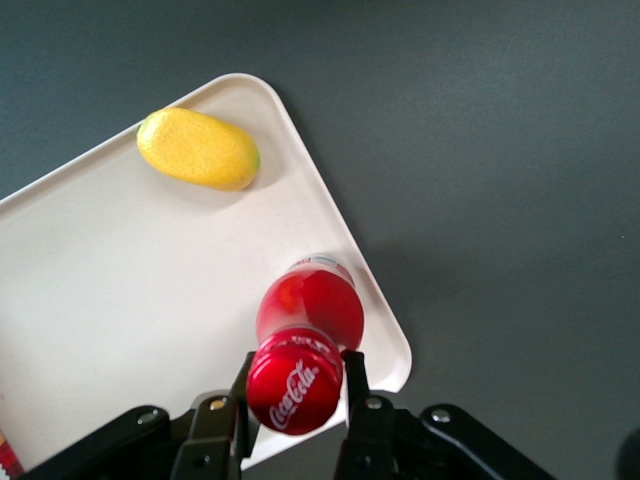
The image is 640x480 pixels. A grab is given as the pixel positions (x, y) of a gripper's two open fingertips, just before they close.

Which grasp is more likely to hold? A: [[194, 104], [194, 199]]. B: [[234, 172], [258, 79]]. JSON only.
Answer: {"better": "A", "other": "finger_hits_object"}

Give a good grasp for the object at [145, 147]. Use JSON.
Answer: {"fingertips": [[196, 200], [218, 107]]}

